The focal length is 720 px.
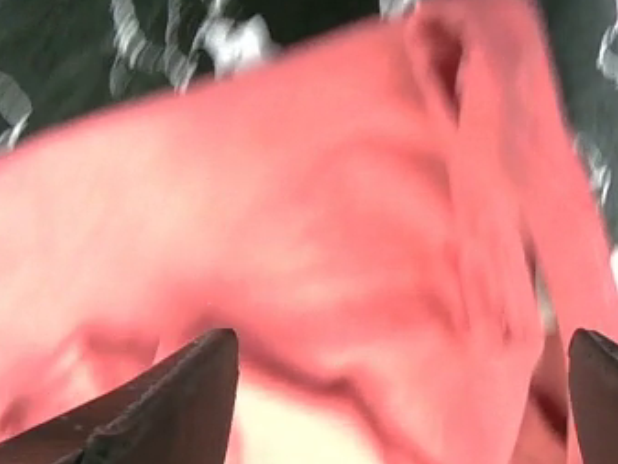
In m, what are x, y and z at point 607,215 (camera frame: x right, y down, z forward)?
(0.106, -0.006, 0.244)

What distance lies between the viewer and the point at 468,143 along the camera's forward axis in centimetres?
22.7

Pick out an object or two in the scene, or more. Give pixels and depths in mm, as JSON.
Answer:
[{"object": "blurred pink cloth", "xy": [274, 265], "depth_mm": 263}]

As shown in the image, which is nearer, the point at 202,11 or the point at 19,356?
the point at 202,11

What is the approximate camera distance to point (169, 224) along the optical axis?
0.262m

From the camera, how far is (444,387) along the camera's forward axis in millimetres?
263

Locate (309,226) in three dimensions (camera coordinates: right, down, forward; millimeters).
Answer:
(1, -2, 256)

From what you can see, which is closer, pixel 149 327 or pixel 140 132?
pixel 140 132

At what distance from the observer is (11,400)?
11.41 inches

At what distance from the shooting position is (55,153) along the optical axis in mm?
259

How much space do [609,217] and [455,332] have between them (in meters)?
0.069

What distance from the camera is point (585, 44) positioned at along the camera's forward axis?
227mm

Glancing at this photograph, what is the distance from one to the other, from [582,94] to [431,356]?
10.9 centimetres

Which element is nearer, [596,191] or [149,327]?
[596,191]

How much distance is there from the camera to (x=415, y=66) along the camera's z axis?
0.758ft

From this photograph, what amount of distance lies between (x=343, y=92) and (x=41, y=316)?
0.141m

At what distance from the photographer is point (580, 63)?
0.229 m

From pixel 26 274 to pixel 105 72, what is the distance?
3.18 inches
